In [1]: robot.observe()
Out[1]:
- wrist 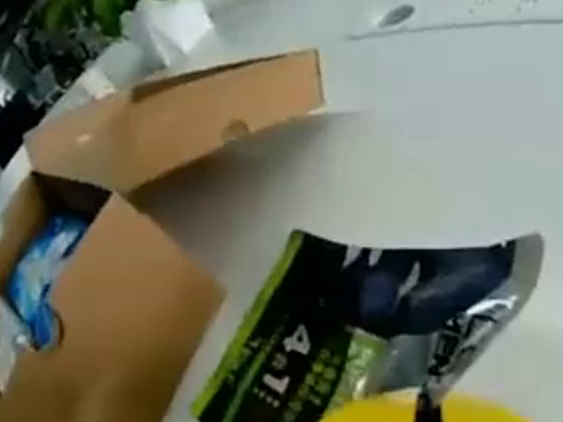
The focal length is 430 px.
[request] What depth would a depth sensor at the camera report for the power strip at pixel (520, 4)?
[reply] It's about 29.3 centimeters away.
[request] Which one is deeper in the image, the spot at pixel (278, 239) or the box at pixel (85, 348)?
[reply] Looks like the spot at pixel (278, 239).
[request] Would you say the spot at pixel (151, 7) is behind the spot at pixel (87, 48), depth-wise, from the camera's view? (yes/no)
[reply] No
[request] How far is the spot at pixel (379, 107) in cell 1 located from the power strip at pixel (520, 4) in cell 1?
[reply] Roughly 16.5 centimeters in a straight line.
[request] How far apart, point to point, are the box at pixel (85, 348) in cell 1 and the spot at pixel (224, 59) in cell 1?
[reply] It's about 47.2 centimeters.
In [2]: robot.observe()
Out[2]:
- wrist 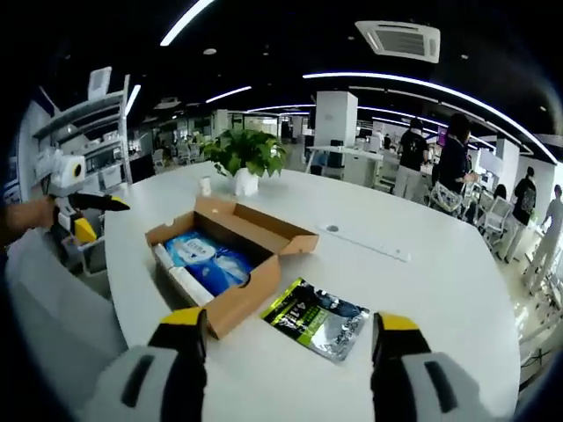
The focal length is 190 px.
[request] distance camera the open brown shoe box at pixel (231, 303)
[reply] The open brown shoe box at pixel (231, 303) sits about 23.8 centimeters away.
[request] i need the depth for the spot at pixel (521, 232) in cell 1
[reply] Around 17.1 centimeters.
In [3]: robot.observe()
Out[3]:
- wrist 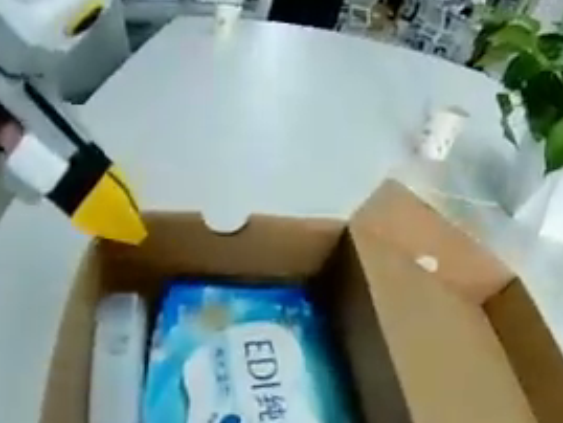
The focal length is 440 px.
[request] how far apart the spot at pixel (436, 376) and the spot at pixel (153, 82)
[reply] The distance is about 67.5 centimeters.
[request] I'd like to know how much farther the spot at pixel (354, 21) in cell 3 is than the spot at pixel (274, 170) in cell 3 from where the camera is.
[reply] Close to 447.8 centimeters.
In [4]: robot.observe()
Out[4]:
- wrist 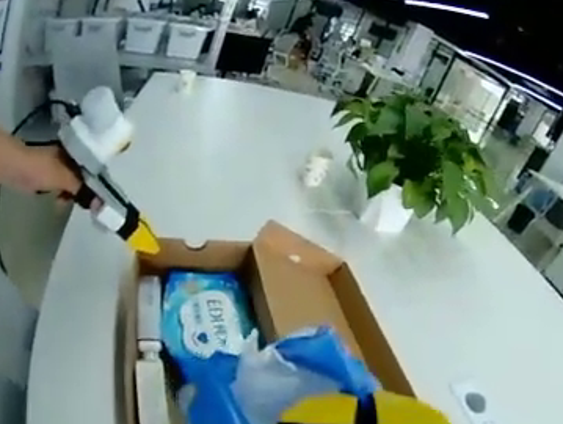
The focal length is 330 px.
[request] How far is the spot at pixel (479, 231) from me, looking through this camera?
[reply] It's about 89.2 centimeters away.
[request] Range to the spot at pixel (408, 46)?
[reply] Maybe 574.1 centimeters.
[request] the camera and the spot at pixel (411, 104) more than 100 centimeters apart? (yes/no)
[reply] No
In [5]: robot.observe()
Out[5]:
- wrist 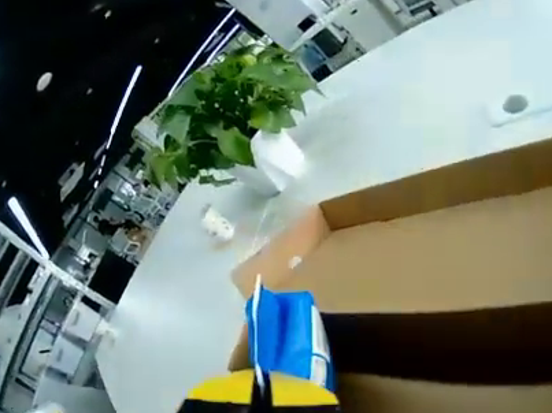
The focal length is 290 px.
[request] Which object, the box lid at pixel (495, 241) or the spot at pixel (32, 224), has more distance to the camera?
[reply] The spot at pixel (32, 224), it's more distant.
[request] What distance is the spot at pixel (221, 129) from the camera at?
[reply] 48.6 centimeters, roughly.
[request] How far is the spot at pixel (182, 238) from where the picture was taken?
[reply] 100.4 centimeters, roughly.
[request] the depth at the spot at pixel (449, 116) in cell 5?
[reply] That's 35.0 centimeters.
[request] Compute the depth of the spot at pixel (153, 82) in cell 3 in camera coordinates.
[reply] 71.7 centimeters from the camera.
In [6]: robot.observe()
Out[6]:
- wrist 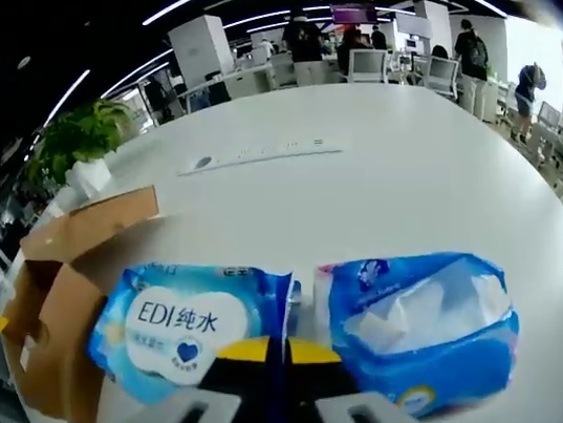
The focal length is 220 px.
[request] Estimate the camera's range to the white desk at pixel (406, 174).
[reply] Depth: 25.4 centimeters.
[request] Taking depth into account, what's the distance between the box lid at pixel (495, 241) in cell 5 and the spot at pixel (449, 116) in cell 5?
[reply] approx 26.9 centimeters
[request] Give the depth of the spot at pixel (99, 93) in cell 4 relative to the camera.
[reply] It's roughly 29.6 centimeters from the lens.
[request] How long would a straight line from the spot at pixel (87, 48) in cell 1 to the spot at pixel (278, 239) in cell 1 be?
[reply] I'd say 633.8 centimeters.
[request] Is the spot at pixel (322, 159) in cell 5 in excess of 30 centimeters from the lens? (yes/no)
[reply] Yes
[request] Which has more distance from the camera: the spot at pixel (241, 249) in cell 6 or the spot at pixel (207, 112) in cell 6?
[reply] Looks like the spot at pixel (207, 112) in cell 6.
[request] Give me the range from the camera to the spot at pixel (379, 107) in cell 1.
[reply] I'd say 29.6 centimeters.
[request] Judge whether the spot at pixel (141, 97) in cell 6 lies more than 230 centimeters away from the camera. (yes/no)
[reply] Yes
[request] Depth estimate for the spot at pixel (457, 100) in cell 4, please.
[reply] The depth is 554.1 centimeters.
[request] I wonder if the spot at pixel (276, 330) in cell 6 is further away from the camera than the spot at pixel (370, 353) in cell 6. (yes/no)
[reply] Yes
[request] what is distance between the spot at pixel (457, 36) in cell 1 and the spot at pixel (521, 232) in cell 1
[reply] approx 20.8 centimeters
